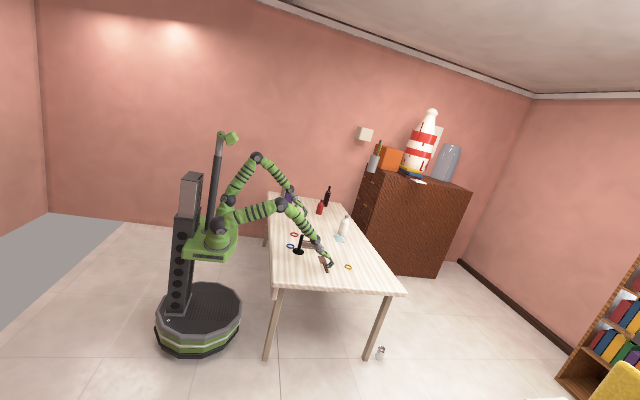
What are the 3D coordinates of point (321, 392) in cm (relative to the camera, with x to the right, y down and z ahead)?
(1.1, 142.0, 195.7)

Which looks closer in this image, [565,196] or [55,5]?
[55,5]

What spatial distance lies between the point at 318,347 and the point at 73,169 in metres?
3.429

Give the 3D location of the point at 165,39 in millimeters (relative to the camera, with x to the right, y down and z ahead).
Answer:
(-1675, -1740, 2878)

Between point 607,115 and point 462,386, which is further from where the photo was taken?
point 607,115

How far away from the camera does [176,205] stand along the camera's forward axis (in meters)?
3.510

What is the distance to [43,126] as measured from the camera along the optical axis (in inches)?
115.38

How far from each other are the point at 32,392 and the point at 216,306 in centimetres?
106.0

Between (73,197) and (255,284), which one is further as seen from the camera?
(73,197)

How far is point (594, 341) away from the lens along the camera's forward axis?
2.461 metres

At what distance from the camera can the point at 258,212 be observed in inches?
65.20

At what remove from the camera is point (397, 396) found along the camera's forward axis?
6.808 ft

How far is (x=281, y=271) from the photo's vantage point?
1.896m

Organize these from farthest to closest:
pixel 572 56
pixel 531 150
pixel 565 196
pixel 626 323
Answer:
pixel 531 150, pixel 565 196, pixel 572 56, pixel 626 323

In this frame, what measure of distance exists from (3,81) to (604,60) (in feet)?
18.009

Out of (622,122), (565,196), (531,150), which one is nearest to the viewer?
(622,122)

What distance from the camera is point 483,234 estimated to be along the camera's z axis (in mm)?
4480

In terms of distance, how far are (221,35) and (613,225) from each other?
15.850 ft

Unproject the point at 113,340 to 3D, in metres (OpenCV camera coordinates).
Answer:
(-1.512, 1.029, 1.944)

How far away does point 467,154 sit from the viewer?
13.500ft

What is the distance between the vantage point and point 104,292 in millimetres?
2325

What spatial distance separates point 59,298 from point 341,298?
2551mm

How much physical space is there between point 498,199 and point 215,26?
4.693m
